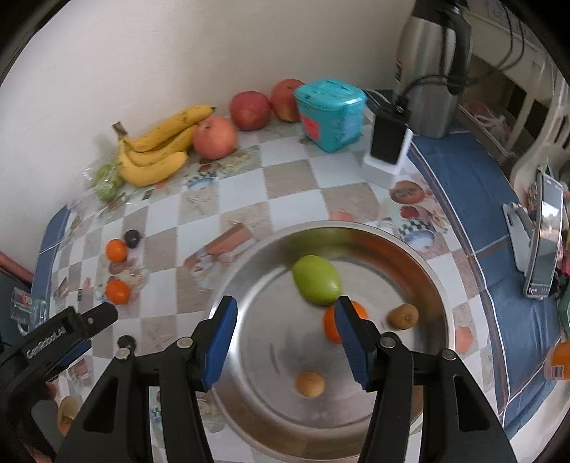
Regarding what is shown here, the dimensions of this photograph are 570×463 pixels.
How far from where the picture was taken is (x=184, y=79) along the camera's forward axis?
0.985 ft

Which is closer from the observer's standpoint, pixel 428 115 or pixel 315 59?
pixel 428 115

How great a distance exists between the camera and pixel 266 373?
0.188 m

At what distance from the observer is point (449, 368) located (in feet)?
0.165

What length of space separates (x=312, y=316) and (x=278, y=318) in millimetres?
34

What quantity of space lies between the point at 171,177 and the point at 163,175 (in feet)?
0.054

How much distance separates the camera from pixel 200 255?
258mm

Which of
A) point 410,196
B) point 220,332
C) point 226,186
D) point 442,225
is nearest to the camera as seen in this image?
point 220,332

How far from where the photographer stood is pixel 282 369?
0.189 m

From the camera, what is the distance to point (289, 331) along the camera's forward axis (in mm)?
204

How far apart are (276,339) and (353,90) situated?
0.318 m

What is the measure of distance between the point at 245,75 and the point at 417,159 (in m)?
0.344

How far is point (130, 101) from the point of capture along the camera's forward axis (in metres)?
0.296

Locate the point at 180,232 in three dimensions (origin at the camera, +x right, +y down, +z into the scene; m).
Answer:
(-0.143, -0.017, 0.278)

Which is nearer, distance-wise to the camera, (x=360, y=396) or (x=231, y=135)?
(x=360, y=396)

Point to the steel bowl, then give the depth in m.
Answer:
(420, 260), 0.178 m

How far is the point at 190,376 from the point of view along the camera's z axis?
5.9 centimetres

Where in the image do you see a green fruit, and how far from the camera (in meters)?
(316, 280), 0.189 meters

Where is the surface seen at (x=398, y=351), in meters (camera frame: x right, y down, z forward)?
(0.041, 0.038, 0.064)
